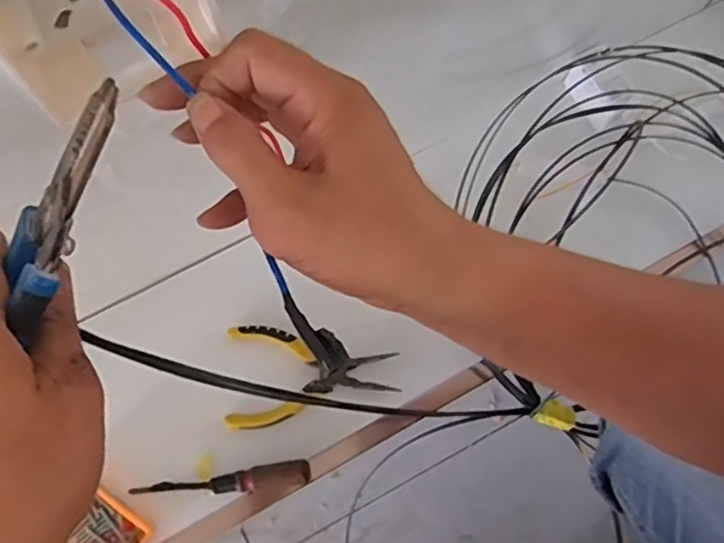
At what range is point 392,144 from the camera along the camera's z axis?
272 millimetres

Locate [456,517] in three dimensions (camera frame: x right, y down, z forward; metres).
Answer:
(0.106, 0.276, 0.726)

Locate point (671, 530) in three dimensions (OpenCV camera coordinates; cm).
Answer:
(19.9, 16.6, 41.3)

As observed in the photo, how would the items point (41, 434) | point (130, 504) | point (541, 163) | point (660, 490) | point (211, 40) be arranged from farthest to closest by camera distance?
point (541, 163), point (130, 504), point (660, 490), point (211, 40), point (41, 434)

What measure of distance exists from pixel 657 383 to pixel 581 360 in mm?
39

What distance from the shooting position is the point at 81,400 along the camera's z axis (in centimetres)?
24.0

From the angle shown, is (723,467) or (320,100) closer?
(320,100)

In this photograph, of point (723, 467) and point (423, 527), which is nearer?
point (723, 467)

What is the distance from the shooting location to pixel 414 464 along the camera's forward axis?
0.739 metres

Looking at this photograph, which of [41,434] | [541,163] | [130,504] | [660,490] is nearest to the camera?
[41,434]

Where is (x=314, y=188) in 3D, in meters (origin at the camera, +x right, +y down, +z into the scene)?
(-0.019, -0.032, 0.251)

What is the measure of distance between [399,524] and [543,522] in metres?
0.165

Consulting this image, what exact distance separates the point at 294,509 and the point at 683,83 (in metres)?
0.596

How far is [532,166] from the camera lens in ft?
2.031

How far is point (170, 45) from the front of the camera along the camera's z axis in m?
0.307

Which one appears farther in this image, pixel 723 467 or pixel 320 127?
pixel 723 467

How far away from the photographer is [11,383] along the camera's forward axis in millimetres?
224

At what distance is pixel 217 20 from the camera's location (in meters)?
0.284

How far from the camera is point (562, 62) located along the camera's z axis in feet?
2.062

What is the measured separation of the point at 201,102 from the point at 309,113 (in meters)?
0.045

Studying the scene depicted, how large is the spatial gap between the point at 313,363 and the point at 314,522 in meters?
0.251

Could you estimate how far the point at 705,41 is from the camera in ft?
2.221

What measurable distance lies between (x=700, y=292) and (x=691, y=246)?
36.1 centimetres
